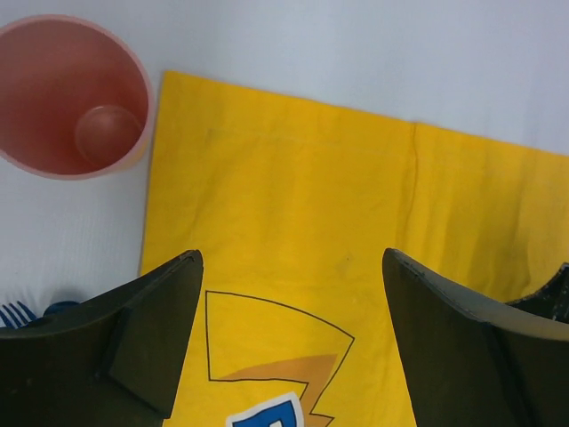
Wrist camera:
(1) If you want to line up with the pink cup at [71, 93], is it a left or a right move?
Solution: left
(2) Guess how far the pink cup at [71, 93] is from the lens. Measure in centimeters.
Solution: 25.6 cm
